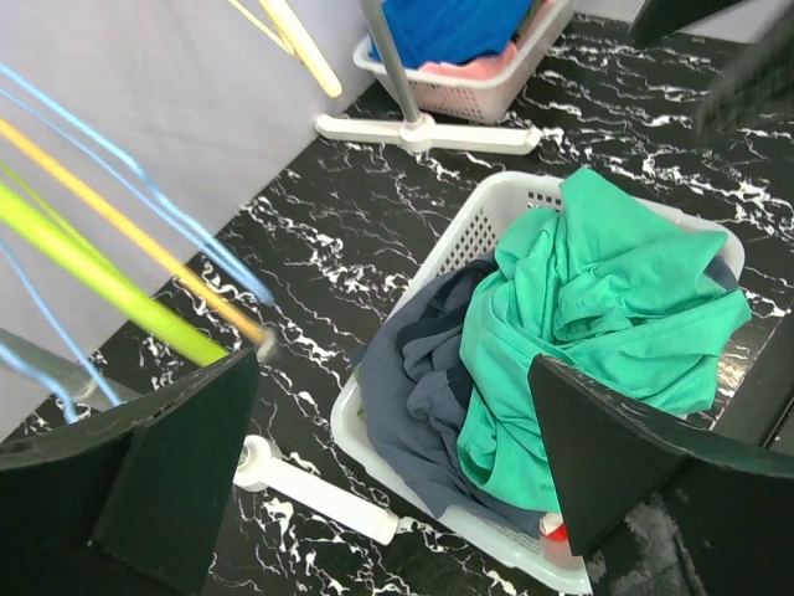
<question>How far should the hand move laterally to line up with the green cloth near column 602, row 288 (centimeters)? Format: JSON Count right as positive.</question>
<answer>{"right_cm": 16}</answer>
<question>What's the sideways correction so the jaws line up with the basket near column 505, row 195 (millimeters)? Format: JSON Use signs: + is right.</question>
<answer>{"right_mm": 120}</answer>
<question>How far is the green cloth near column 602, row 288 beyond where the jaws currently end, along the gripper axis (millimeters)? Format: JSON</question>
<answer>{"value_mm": 178}</answer>
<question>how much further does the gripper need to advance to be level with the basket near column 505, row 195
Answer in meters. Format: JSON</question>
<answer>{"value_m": 0.36}</answer>
